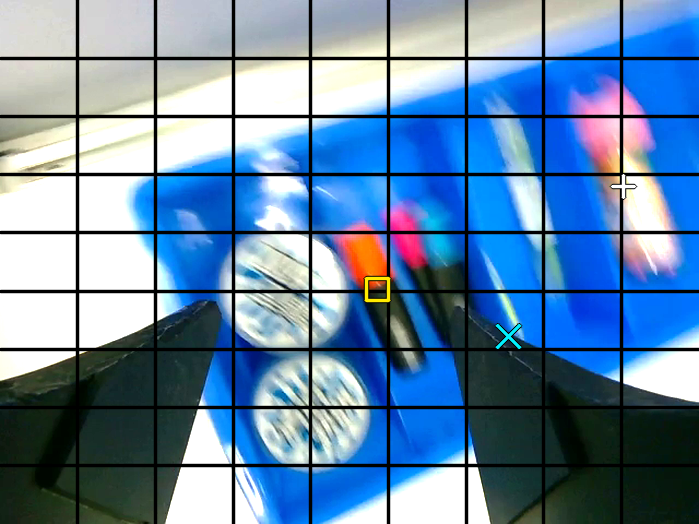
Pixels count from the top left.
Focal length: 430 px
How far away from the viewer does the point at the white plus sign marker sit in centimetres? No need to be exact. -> Around 29 cm.
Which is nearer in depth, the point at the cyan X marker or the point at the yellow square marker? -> The point at the cyan X marker.
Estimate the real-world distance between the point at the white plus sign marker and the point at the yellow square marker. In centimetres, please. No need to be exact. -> Around 18 cm.
